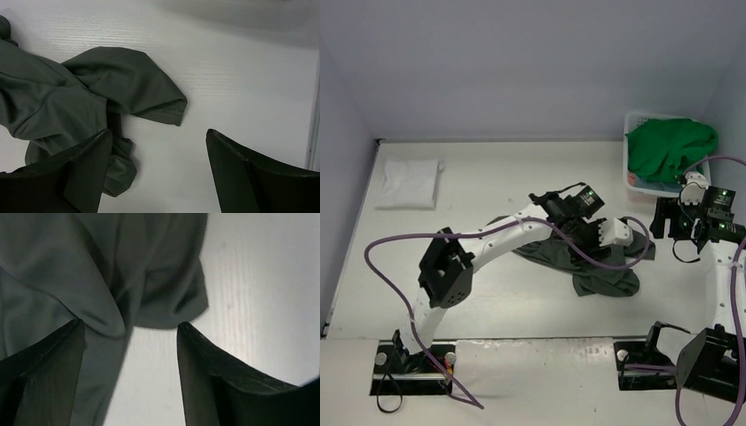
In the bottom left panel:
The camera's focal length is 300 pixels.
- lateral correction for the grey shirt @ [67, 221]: left
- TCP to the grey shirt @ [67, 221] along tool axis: 0.061 m
